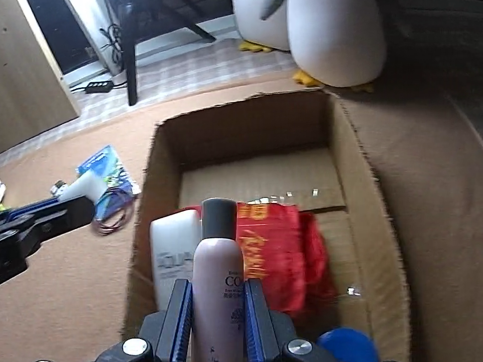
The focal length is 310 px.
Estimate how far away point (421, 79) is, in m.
0.316
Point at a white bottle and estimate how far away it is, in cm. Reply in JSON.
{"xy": [173, 252], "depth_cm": 20.2}
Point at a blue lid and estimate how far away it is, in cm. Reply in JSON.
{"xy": [348, 347], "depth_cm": 17.6}
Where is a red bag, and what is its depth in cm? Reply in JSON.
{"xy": [285, 252], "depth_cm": 20.2}
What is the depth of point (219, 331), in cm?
10.5
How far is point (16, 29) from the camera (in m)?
0.354
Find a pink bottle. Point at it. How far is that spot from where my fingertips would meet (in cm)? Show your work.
Where the fingertips would meet: at (218, 293), depth ≈ 12.9 cm
Pink bottle: at (218, 287), depth ≈ 11.1 cm
Forward = object depth − fingertip depth = 11.1 − 12.9 = -1.8 cm
Right of the fingertips ≈ 0.0 cm
Down from the fingertips ≈ -0.7 cm
Total distance = √(forward² + right² + down²) = √((-1.8)² + 0.0² + (-0.7)²) = 1.9 cm
